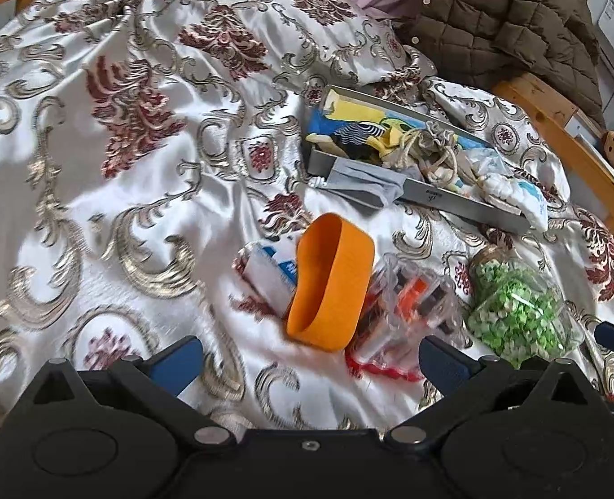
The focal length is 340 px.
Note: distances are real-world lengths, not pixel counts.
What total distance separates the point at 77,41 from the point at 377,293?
417 millimetres

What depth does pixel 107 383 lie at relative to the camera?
0.08 metres

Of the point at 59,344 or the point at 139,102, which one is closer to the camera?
the point at 59,344

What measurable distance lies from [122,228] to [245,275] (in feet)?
0.35

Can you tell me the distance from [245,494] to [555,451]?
58mm

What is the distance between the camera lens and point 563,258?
0.44 m

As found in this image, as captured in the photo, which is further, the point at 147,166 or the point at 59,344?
the point at 147,166

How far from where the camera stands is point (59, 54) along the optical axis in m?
0.23

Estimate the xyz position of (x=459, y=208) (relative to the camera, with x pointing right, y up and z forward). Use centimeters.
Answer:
(21.6, 5.9, 44.1)

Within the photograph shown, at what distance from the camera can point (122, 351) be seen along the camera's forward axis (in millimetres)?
172

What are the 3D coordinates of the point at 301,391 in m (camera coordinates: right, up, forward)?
(-0.003, -0.089, 0.198)

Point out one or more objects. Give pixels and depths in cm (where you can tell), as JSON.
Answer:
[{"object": "grey cloth", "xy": [366, 180], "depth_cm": 38.5}, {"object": "clear red-based case", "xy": [406, 312]}, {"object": "grey tray", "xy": [464, 203], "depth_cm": 43.3}, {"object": "orange band", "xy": [334, 290]}, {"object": "brown jacket", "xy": [509, 20], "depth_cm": 61.2}]

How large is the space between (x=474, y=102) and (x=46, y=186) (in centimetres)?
81.7

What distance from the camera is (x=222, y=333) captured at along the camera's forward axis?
0.20 metres

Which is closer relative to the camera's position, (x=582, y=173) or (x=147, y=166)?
(x=147, y=166)

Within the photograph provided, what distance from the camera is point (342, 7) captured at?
0.62 metres

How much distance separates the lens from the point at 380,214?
0.39m

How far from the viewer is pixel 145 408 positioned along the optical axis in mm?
67
